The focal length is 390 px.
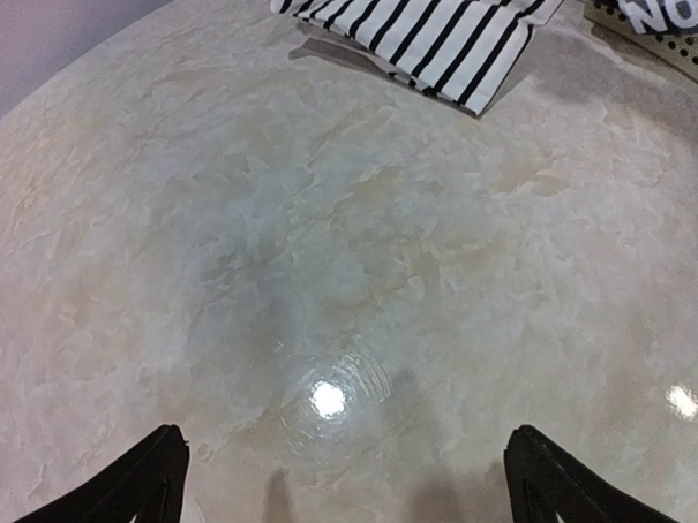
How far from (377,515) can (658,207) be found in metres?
0.243

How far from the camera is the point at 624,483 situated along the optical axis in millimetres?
133

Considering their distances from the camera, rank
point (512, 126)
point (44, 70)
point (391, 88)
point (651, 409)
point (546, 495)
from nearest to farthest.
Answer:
point (546, 495)
point (651, 409)
point (512, 126)
point (391, 88)
point (44, 70)

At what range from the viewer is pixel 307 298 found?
0.193m

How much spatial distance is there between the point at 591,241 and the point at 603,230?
0.043 ft

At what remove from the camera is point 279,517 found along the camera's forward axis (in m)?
0.144

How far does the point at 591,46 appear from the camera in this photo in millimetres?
288

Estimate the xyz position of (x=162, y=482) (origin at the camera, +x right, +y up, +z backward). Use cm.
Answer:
(-4.6, -5.5, -7.9)

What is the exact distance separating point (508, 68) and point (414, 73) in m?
0.066

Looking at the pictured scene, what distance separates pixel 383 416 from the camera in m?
0.163

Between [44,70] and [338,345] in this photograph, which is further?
[44,70]

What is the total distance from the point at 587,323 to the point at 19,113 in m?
0.575

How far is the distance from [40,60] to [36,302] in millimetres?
362

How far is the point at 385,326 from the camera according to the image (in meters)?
0.183

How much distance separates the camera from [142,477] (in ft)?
0.231

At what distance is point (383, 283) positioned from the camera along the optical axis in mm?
193

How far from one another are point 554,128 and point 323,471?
0.829ft

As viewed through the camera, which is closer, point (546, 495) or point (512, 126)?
point (546, 495)

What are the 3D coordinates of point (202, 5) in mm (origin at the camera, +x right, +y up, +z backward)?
(-176, 308, -380)

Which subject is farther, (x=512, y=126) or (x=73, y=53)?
(x=73, y=53)

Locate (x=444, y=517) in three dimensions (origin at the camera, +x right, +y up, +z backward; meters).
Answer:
(0.041, -0.109, -0.139)

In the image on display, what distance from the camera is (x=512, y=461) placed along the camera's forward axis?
92 mm

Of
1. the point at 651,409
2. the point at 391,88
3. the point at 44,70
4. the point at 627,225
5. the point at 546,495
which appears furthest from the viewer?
the point at 44,70
